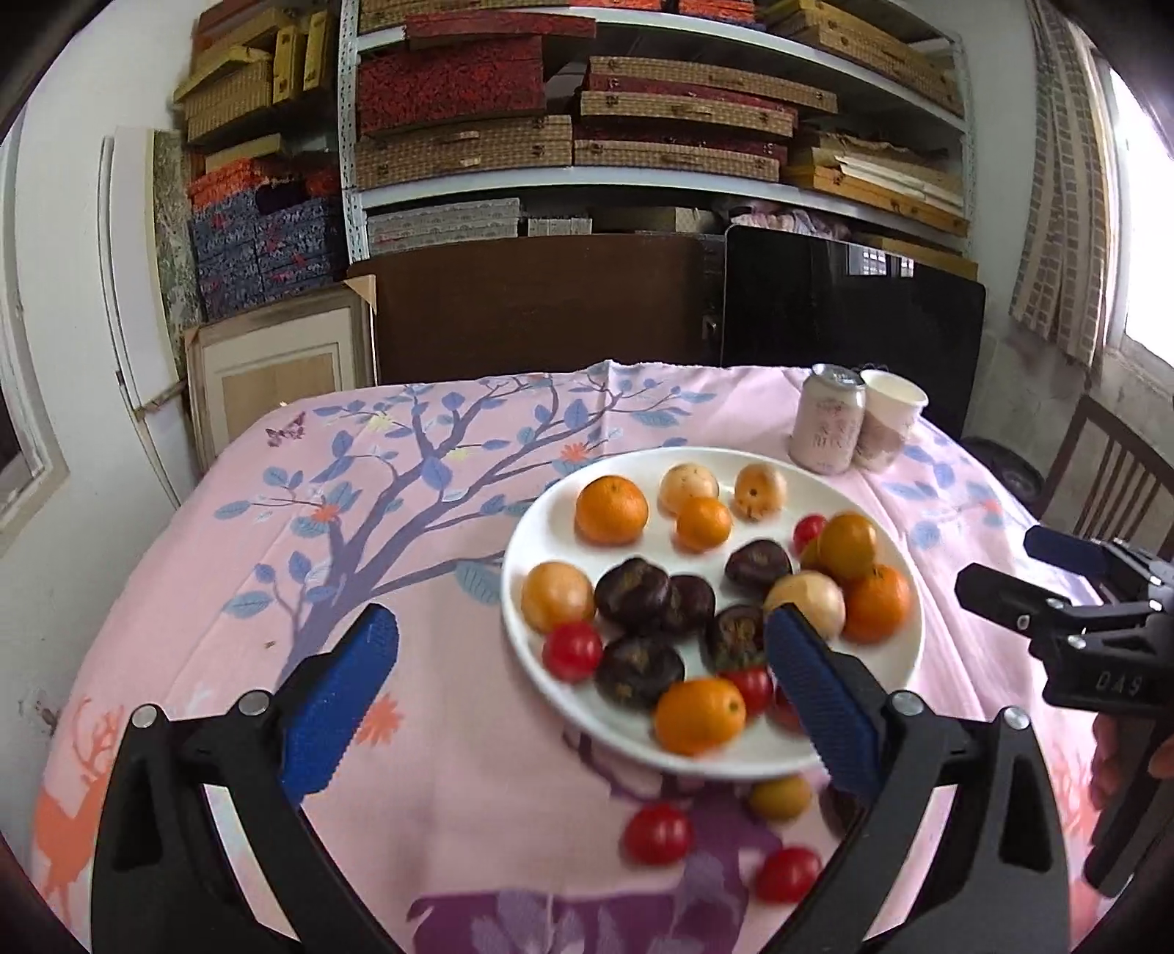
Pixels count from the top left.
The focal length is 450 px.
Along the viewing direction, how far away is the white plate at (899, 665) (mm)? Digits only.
184
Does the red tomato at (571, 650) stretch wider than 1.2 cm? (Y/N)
Y
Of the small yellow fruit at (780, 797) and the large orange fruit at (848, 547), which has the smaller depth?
small yellow fruit
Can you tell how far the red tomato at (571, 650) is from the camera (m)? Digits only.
0.198
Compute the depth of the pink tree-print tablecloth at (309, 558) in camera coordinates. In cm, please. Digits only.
29.5
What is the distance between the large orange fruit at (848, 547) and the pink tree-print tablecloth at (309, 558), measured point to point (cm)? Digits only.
36.0
